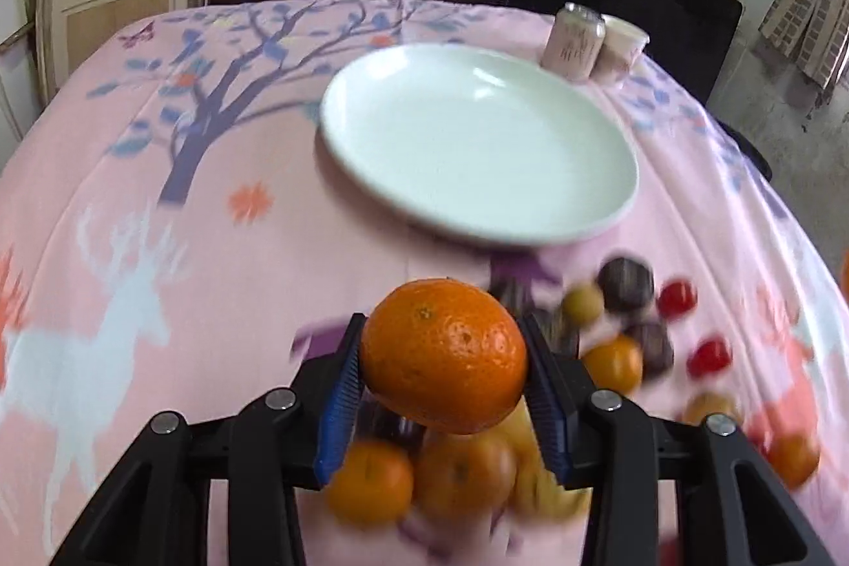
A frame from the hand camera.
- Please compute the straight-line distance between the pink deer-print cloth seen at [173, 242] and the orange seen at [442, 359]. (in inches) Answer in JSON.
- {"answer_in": 8}
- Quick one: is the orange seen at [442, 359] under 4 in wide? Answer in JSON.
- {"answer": true}
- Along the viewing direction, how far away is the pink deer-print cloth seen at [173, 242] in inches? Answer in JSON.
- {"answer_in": 8}
